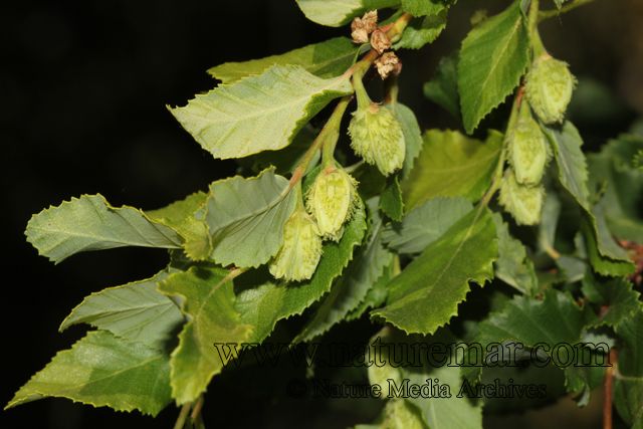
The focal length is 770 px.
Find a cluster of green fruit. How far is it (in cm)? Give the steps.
Pixel: (533, 140)
Endpoints: (515, 220), (552, 57)
Apparent size = sqrt((552 - 515)^2 + (220 - 57)^2) = 167 px
True size: about 3.6 cm
Distance from the camera = focal length * true size / apparent size = 770 * 3.6 / 167 = 16.6 cm
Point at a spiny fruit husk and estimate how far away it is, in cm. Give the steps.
Pixel: (332, 201)
Endpoints: (329, 239), (336, 167)
Apparent size = sqrt((336 - 329)^2 + (239 - 167)^2) = 72 px
True size: about 1.3 cm
Distance from the camera = focal length * true size / apparent size = 770 * 1.3 / 72 = 13.9 cm
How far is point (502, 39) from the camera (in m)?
0.162
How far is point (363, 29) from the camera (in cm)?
15.4
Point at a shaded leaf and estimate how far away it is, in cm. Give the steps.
Pixel: (258, 112)
Endpoints: (190, 132), (349, 83)
Apparent size = sqrt((349 - 190)^2 + (132 - 83)^2) = 166 px
True size: about 3.0 cm
Distance from the camera = focal length * true size / apparent size = 770 * 3.0 / 166 = 13.9 cm
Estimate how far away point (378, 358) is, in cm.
18.1
